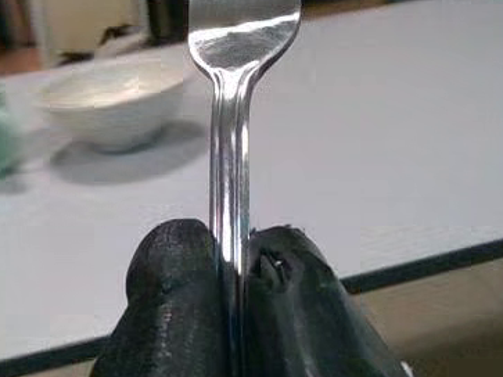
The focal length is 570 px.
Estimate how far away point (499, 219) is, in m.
0.360
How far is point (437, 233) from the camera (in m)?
0.357
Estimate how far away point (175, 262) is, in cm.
8.3
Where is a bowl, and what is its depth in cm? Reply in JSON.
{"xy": [114, 106], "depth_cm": 48.8}
